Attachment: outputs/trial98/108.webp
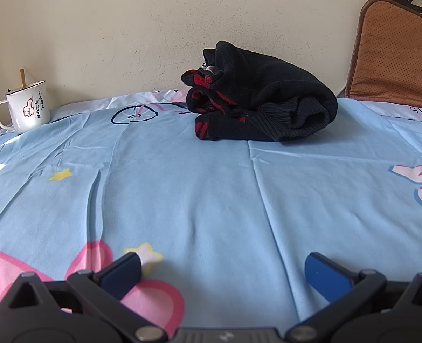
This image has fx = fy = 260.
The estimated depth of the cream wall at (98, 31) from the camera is 40.5 centimeters.
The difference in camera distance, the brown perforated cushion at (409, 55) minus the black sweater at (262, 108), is 9.5 centimeters.
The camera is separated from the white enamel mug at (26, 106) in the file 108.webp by 37.8 centimeters.
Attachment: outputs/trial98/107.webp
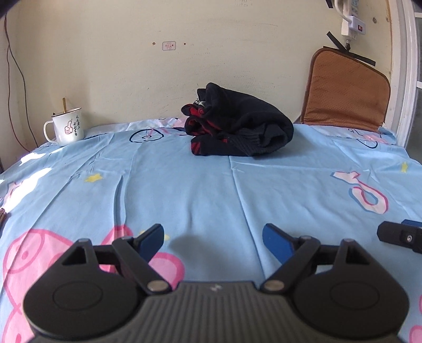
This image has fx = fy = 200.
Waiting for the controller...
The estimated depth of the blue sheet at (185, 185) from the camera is 23.3 centimeters.
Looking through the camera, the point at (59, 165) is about 27.8 centimeters away.
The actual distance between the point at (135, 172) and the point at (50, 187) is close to 14.4 centimeters.
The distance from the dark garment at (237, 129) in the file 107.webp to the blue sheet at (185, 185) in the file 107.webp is 13.5 centimeters.
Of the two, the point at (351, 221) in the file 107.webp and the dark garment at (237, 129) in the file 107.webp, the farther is the dark garment at (237, 129) in the file 107.webp.
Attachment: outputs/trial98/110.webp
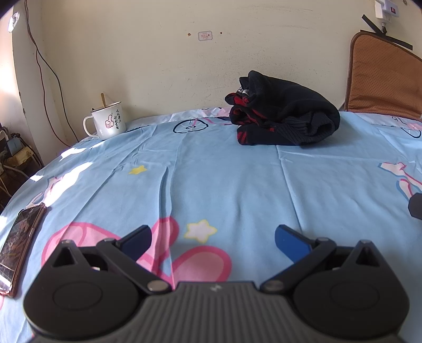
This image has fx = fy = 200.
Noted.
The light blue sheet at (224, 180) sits 22.5 centimeters from the camera.
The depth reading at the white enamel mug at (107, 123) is 42.4 centimeters.
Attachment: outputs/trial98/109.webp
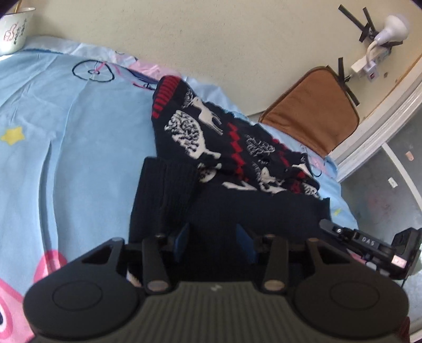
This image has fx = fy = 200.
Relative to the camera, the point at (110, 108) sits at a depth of 20.2 centimeters.
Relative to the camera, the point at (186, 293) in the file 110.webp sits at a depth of 5.6 centimeters.
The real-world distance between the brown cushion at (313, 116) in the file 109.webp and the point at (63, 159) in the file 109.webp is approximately 57.0 centimeters.
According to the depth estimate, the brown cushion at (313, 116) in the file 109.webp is 48.9 centimeters from the camera.
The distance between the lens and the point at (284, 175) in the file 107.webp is 25.4 centimeters.
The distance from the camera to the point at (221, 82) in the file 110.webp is 43.4 centimeters.
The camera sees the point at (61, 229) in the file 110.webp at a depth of 18.0 centimeters.
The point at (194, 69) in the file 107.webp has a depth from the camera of 41.5 centimeters.
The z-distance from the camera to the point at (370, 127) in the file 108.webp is 33.7 centimeters.
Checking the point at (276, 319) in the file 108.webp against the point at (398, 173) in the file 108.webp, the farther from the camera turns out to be the point at (398, 173) in the file 108.webp.
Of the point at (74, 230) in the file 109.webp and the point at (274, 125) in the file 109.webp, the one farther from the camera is the point at (274, 125) in the file 109.webp.
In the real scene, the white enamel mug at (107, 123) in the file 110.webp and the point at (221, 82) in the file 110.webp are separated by 30.1 centimeters, point to point.
